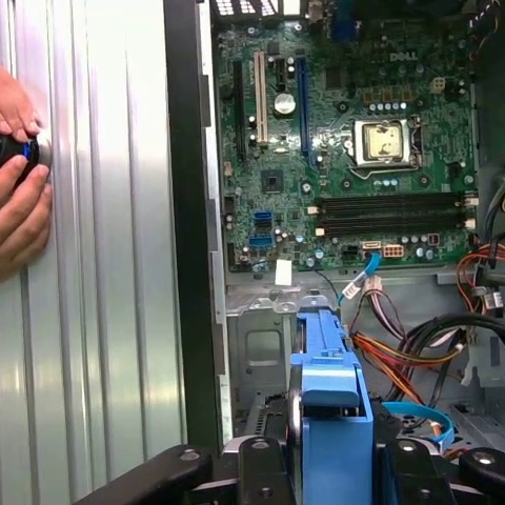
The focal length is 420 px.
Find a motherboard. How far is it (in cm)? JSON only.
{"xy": [347, 162], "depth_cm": 40.2}
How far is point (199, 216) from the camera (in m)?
0.248
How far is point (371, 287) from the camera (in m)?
0.403
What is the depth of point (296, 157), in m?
0.402
